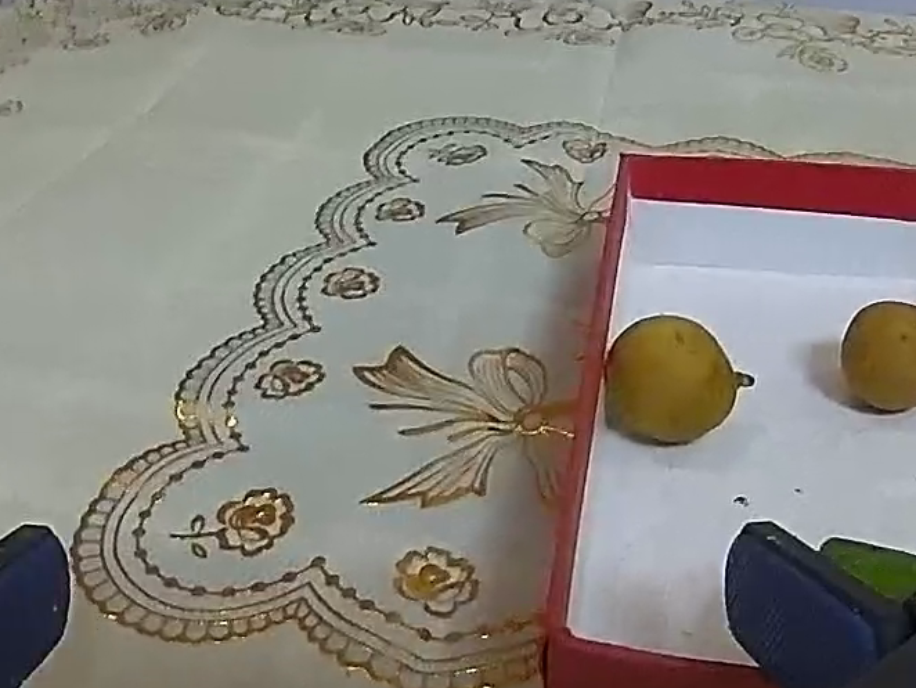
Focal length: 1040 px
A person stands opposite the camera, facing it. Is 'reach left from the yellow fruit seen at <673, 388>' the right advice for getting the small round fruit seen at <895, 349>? yes
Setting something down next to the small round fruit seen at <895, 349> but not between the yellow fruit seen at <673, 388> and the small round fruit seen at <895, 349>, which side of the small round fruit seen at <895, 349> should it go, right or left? right
